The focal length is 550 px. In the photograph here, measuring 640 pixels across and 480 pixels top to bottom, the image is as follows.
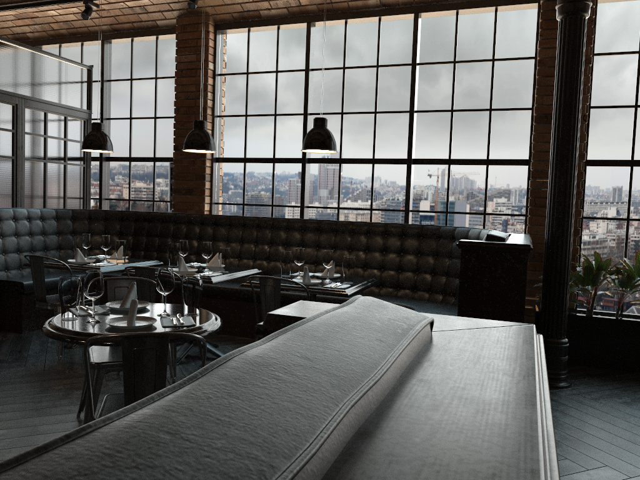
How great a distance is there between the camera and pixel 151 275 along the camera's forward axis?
4100 millimetres

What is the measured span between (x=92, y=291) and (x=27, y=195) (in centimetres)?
465

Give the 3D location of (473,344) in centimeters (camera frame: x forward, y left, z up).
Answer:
(82, -23, -16)

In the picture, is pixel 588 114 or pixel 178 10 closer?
pixel 588 114

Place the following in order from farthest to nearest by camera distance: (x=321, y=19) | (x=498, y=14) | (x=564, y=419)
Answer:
(x=321, y=19) → (x=498, y=14) → (x=564, y=419)

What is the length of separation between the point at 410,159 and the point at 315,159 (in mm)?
1122

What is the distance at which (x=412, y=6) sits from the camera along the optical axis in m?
5.88

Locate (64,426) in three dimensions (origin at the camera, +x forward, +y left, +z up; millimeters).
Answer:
(3259, 1501, -1097)

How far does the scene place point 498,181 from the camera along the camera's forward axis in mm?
5731

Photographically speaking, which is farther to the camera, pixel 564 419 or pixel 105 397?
pixel 564 419

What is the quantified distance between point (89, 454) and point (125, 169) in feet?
24.8

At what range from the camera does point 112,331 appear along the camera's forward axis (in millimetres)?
2471

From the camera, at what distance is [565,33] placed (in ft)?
14.0

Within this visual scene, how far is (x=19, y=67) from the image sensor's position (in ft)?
20.7

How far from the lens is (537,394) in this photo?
61 cm

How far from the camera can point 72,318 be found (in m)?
2.66

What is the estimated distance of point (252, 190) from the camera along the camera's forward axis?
22.1ft

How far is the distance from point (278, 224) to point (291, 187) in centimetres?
72

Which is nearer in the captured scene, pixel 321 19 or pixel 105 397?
pixel 105 397

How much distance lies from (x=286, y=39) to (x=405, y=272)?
312 centimetres

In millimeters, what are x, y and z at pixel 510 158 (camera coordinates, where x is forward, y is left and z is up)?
(5682, -1951, 836)

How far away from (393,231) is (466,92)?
5.53 feet

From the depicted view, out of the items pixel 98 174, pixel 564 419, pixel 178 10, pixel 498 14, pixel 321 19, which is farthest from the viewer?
pixel 98 174
